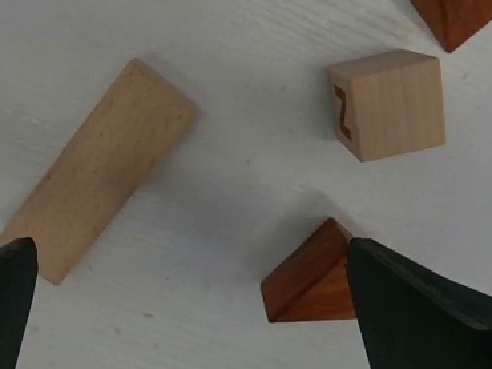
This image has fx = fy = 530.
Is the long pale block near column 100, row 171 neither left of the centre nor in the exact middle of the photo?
No
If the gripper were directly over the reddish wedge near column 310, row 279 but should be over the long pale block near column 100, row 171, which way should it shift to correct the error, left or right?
Left
